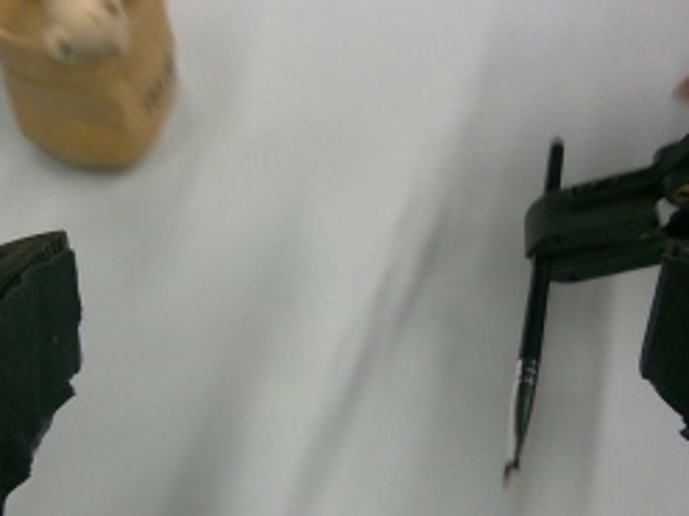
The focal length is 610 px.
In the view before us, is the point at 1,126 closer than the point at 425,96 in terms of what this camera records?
Yes

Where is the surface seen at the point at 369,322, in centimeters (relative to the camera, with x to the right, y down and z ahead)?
(1.1, 2.9, 27.5)

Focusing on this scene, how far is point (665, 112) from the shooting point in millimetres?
347

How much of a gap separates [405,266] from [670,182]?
5.21 inches

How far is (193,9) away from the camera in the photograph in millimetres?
329

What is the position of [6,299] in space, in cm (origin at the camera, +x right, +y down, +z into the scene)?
(-4.1, 0.5, 7.0)

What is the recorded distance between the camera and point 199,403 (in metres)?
0.25

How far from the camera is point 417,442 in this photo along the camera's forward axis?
0.846ft

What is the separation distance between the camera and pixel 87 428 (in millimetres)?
239

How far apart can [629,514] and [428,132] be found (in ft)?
0.64

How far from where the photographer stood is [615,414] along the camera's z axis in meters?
0.28

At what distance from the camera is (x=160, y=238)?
275 millimetres

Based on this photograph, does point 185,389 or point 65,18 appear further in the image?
point 185,389

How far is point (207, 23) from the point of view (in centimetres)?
32.7

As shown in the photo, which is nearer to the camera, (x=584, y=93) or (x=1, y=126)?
(x=1, y=126)

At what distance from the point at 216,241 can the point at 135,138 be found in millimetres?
60

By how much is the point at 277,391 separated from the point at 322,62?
0.18 m

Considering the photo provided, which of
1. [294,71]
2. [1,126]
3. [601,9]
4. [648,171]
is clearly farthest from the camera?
[601,9]

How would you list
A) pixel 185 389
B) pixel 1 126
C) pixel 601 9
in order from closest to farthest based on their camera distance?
pixel 185 389
pixel 1 126
pixel 601 9

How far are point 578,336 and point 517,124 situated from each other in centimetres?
11.7

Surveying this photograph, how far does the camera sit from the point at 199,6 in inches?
13.02

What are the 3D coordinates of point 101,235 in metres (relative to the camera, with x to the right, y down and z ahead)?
(-0.112, -0.010, 0.271)

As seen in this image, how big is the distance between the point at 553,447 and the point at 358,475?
0.280 ft
